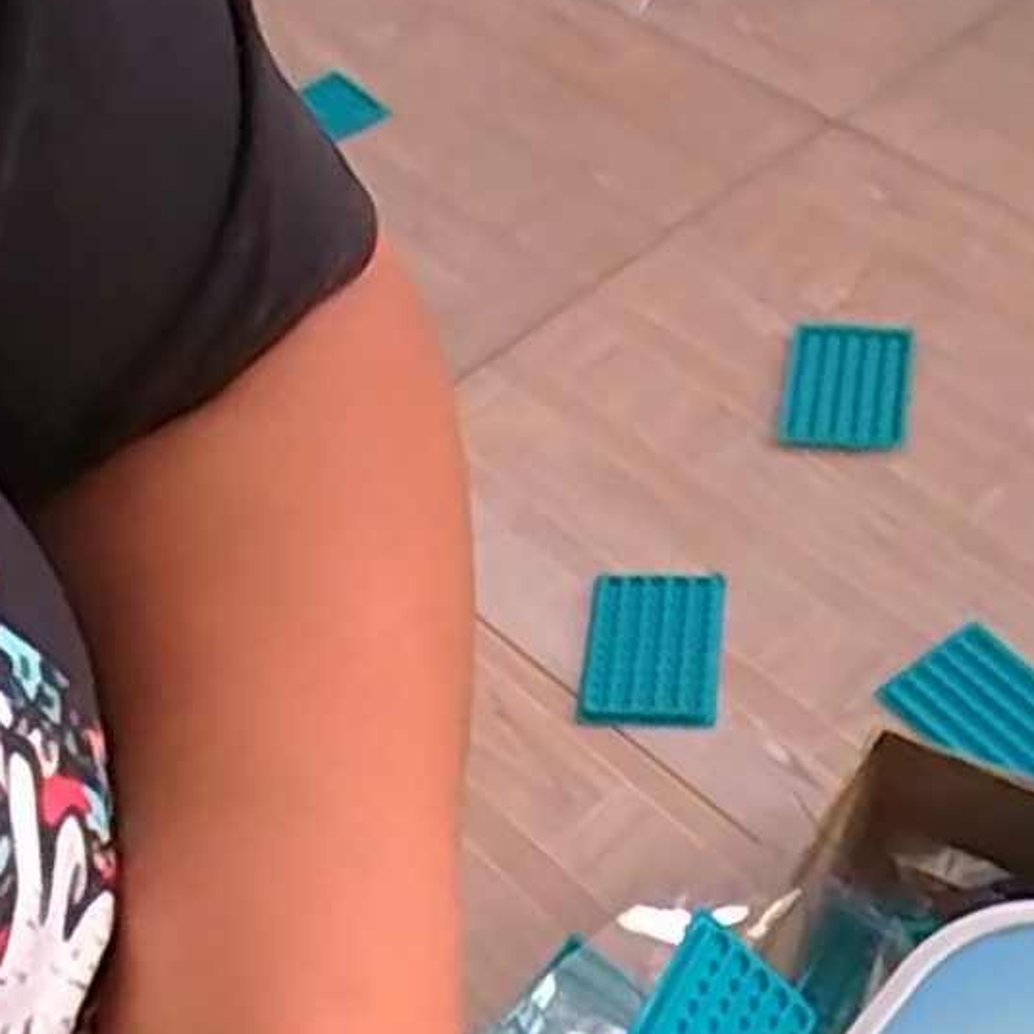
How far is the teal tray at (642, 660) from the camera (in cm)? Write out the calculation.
Endpoints: (653, 573), (653, 727)
True size ~ 10.7 cm
Apparent size = 727 - 573 = 154 px
Focal length ~ 1480 px
Depth = focal length * true size / apparent size = 1480 * 10.7 / 154 = 102.8 cm
